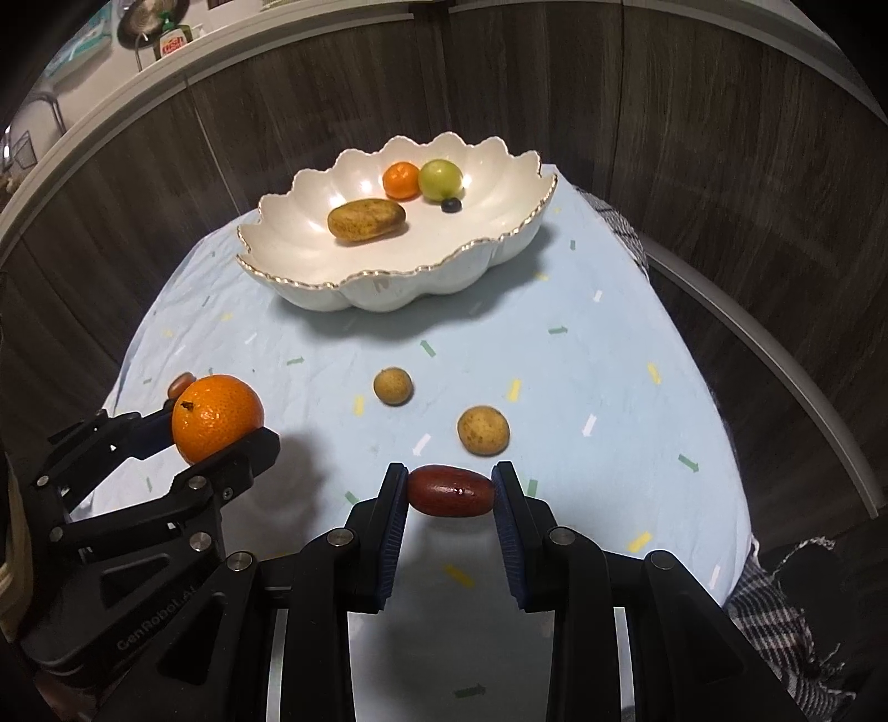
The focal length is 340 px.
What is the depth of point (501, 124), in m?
0.45
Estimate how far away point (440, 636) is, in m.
0.13
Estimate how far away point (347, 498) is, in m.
0.18
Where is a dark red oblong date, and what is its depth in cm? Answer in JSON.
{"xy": [451, 492], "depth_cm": 11.0}
